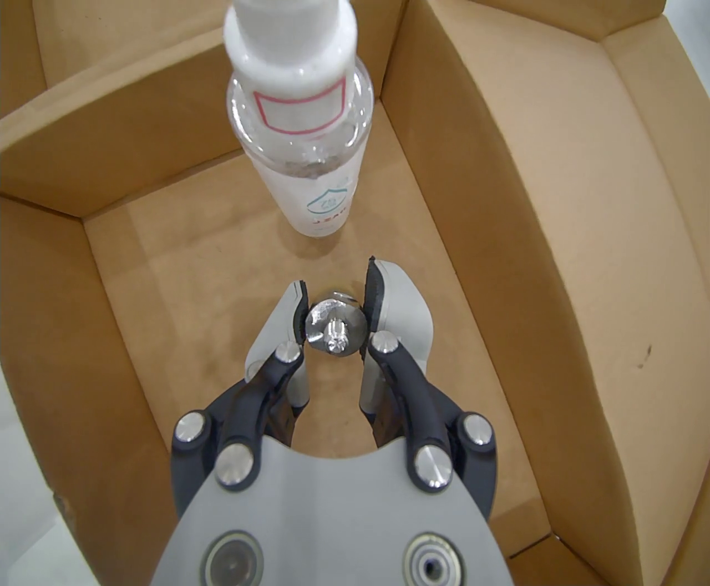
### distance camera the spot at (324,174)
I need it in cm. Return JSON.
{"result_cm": 7.5}

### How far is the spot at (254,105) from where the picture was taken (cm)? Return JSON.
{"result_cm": 5.8}

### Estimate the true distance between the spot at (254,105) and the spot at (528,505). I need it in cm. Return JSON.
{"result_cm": 25.8}

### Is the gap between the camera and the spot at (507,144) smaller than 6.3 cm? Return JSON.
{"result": false}

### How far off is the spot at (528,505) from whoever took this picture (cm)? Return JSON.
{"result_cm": 16.1}

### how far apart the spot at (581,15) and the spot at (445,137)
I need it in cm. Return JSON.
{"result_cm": 14.6}

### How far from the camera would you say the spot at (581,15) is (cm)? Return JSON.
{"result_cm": 14.5}

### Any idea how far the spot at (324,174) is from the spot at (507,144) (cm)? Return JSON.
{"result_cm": 7.8}

